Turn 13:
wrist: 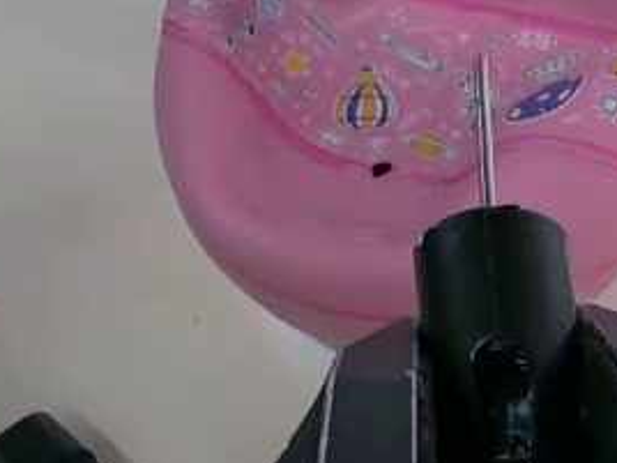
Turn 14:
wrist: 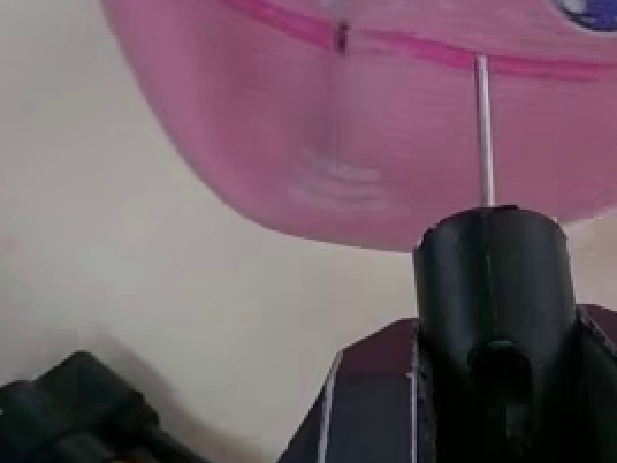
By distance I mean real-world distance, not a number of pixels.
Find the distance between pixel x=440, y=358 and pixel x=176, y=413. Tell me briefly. Roughly 0.185 m in a straight line.
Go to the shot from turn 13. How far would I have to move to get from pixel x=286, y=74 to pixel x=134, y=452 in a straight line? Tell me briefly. About 0.126 m, straight-line.
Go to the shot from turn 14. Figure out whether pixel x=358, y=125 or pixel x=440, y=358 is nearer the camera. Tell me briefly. Closer: pixel x=440, y=358
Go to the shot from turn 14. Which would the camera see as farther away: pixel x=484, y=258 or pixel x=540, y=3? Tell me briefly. It's pixel x=540, y=3.
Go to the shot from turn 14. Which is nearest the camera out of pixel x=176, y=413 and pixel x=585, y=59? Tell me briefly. I'd say pixel x=585, y=59.
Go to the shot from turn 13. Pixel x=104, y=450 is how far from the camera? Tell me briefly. Depth: 0.285 m.
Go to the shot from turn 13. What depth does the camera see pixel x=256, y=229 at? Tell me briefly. Pixel x=256, y=229 sits about 0.253 m away.
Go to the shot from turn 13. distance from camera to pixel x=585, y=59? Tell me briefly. I'd estimate 0.256 m.
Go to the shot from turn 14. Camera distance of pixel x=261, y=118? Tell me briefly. The camera is 0.211 m from pixel x=261, y=118.
